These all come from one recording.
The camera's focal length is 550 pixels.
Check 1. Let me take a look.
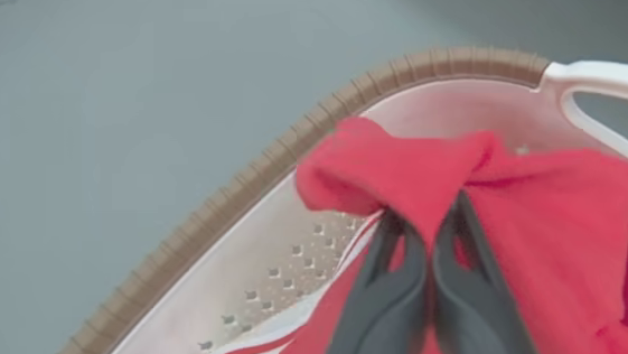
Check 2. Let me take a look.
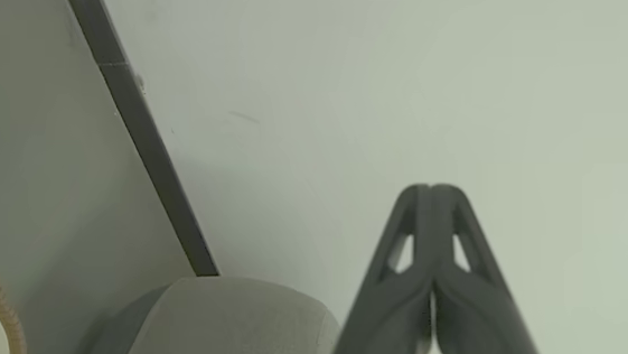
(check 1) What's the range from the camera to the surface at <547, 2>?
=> 424 mm
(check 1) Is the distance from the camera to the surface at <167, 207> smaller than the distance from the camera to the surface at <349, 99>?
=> No
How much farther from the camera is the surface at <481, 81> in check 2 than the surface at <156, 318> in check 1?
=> 512 mm
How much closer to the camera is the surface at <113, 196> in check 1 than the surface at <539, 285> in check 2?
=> 455 mm
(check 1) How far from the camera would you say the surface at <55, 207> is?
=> 470 mm
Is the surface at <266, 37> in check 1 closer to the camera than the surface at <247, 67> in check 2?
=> Yes
